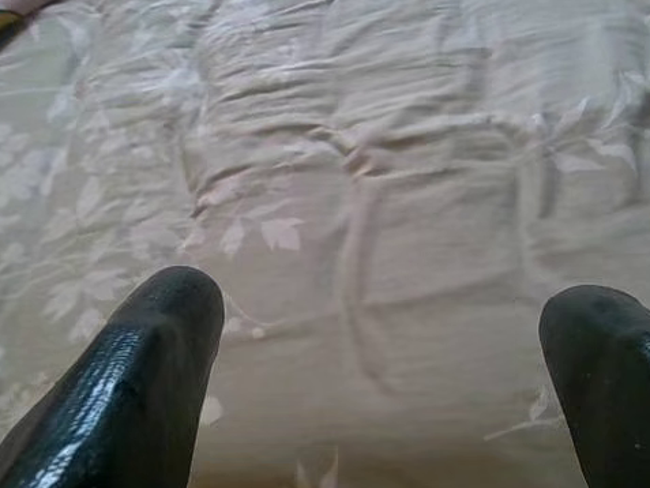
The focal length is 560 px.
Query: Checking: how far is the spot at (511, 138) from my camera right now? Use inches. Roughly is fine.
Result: 18 inches
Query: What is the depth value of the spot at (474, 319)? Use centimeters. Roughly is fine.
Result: 37 centimeters
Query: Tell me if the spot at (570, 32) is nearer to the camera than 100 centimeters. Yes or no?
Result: Yes
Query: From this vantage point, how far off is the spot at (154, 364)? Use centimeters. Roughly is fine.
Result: 7 centimeters
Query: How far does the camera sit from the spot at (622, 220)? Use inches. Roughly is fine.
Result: 15 inches
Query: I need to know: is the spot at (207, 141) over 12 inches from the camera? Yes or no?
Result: Yes
